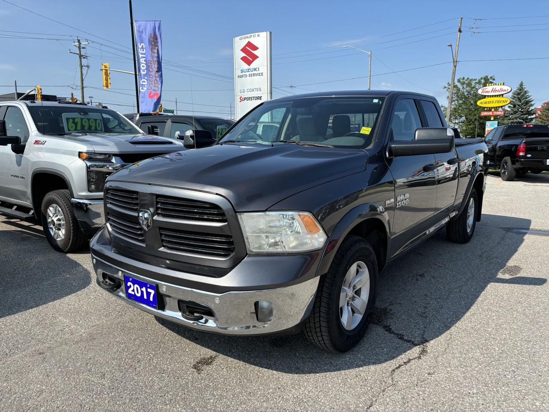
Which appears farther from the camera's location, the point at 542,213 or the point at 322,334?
the point at 542,213

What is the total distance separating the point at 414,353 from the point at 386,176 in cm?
126

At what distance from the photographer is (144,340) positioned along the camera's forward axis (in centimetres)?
296

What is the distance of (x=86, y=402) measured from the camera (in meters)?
2.30

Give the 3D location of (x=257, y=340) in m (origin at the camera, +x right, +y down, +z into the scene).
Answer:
(-0.13, 0.97, 2.99)

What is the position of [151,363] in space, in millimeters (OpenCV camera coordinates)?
(-800, 1019, 2682)

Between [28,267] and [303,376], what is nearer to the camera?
[303,376]

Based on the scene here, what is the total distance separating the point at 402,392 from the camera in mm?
2395

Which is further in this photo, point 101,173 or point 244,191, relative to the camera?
point 101,173

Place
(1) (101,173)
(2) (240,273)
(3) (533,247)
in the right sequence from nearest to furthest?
(2) (240,273) < (1) (101,173) < (3) (533,247)

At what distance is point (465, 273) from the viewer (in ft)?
14.4

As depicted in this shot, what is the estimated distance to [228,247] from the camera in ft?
7.50

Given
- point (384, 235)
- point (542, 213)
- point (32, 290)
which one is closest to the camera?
point (384, 235)

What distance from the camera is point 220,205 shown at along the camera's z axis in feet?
7.35

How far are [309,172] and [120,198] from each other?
1275mm

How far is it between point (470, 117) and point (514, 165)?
52534mm

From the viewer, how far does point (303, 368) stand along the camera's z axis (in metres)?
2.63

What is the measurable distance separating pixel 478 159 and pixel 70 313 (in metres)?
5.07

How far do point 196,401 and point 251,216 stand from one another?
42.8 inches

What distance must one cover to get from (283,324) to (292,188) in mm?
768

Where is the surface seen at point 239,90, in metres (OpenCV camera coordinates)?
(-1.05, -3.43, 12.30)

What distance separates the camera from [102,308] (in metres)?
3.50

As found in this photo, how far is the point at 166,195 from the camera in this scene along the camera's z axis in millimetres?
2402
